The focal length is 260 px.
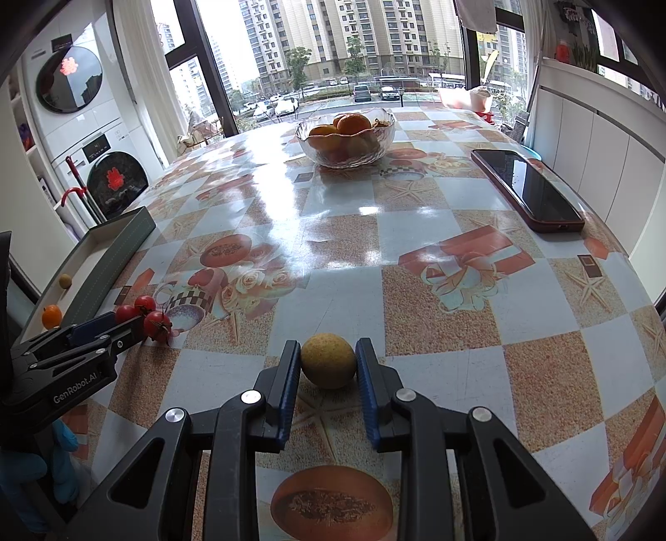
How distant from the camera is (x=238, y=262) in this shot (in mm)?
199

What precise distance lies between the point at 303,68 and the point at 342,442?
328.7 centimetres

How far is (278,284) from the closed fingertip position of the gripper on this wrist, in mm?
66

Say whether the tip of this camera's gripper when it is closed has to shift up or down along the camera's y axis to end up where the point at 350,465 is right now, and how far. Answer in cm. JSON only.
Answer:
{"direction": "down", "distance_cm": 4.3}

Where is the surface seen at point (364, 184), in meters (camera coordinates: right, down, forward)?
(0.038, -0.102, 0.245)

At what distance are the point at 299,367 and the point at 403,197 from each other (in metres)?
0.178

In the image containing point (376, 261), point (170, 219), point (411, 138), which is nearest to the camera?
point (376, 261)

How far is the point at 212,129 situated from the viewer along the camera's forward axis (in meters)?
1.286

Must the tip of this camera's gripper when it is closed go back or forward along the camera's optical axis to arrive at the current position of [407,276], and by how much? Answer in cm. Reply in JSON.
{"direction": "forward", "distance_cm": 2.7}

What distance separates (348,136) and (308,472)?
27.5cm

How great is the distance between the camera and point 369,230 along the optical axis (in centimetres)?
19.3

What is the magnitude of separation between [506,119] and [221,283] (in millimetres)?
2184

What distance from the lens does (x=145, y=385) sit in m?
0.136

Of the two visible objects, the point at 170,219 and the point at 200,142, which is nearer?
the point at 170,219

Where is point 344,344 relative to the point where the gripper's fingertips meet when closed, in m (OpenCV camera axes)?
(0.007, -0.010, -0.017)

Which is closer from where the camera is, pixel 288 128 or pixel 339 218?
pixel 339 218

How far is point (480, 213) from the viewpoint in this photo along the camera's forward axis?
185 millimetres

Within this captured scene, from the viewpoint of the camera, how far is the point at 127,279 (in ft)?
0.748

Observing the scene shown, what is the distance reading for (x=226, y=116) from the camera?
142.2cm

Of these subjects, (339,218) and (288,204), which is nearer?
(339,218)

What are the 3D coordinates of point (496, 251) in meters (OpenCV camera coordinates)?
(0.123, -0.023, 0.154)

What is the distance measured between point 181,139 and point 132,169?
36.5 cm

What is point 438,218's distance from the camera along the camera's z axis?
189 millimetres

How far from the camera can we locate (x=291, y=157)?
1.121ft

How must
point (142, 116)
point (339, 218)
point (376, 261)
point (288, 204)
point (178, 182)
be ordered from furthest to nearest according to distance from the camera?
1. point (142, 116)
2. point (178, 182)
3. point (288, 204)
4. point (339, 218)
5. point (376, 261)

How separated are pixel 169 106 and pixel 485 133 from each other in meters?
1.805

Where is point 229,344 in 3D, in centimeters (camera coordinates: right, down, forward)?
(-6.0, 3.7, 14.8)
